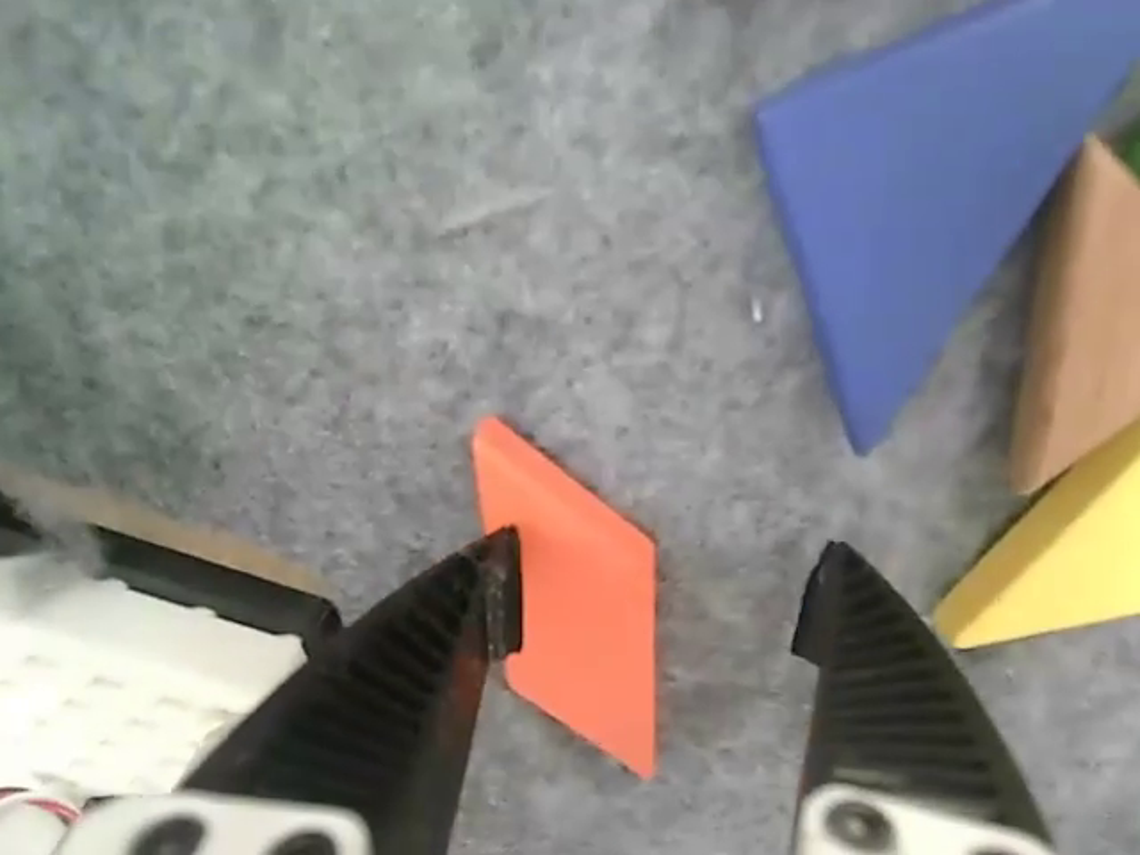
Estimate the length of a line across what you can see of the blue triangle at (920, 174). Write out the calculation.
True span ≈ 3.1 cm
Endpoints: (791, 88), (1015, 238)
Apparent span = sqrt((1015 - 791)^2 + (238 - 88)^2) = 270 px
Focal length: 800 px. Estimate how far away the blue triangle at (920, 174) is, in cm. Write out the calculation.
Depth = focal length * true span / apparent span = 800 * 3.1 / 270 = 9.2 cm
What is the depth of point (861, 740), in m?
0.085
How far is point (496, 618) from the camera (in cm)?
11.1
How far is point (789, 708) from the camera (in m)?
0.143
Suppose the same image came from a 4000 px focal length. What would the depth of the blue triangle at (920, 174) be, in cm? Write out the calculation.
Depth = focal length * true span / apparent span = 4000 * 3.1 / 270 = 45.9 cm
